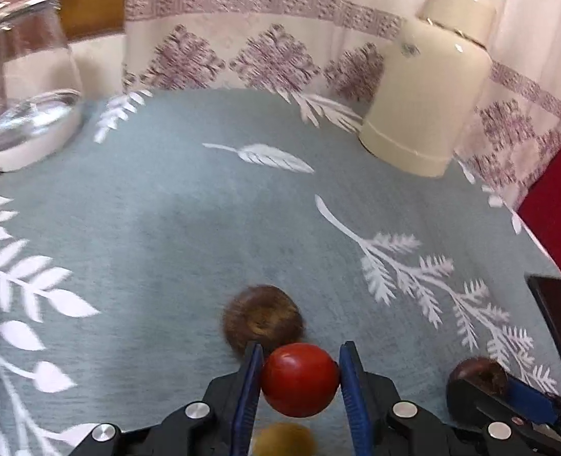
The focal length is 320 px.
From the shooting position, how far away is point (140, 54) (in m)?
0.39

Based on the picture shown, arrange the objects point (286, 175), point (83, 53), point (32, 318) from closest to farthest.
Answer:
1. point (32, 318)
2. point (286, 175)
3. point (83, 53)

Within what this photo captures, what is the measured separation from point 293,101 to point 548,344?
44.2 cm

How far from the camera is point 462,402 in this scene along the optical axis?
13.2cm

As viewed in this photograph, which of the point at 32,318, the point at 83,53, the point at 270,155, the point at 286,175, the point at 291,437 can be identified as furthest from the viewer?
the point at 83,53

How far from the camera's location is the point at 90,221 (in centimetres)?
21.8

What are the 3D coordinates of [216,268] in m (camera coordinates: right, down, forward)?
(-0.043, 0.026, 0.205)

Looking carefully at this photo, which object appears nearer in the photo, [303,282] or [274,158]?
[303,282]

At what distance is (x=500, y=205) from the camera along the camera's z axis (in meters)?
0.34

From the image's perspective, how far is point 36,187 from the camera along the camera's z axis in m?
0.24

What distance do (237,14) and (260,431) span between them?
0.54 m

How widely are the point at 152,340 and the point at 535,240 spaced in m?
0.42

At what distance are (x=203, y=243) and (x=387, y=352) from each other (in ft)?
0.47

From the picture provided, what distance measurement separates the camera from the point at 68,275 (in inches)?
7.08

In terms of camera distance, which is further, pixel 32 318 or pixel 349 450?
pixel 32 318

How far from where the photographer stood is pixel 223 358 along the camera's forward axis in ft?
0.53

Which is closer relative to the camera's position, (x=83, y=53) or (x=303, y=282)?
(x=303, y=282)

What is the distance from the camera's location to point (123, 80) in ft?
1.41

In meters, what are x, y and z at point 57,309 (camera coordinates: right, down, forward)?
(-0.144, 0.046, 0.160)

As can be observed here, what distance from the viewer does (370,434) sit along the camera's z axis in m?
0.06

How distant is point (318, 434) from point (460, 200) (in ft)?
1.03

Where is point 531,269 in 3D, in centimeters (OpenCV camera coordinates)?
(27.7, 3.5, 26.6)

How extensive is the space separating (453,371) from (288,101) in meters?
0.40
